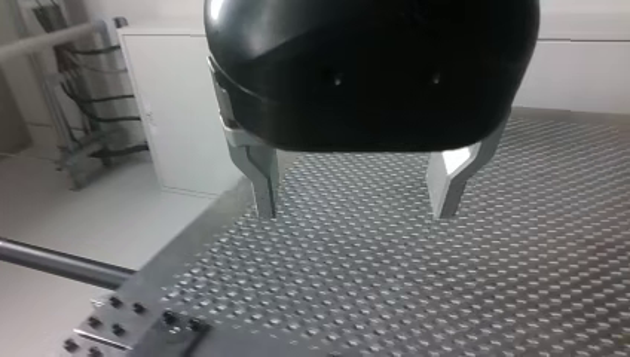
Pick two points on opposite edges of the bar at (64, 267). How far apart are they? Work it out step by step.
Physical span: about 2.9 cm
Edges: (62, 276), (68, 253)
Apparent span = sqrt((68 - 62)^2 + (276 - 253)^2) = 24 px
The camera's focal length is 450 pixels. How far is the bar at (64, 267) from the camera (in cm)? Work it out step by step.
Distance from the camera = focal length * physical span / apparent span = 450 * 2.9 / 24 = 54.4 cm
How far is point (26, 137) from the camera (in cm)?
264.3
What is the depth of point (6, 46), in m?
1.693
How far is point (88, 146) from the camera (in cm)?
218.7
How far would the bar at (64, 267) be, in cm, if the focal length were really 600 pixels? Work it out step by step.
Distance from the camera = focal length * physical span / apparent span = 600 * 2.9 / 24 = 72.5 cm
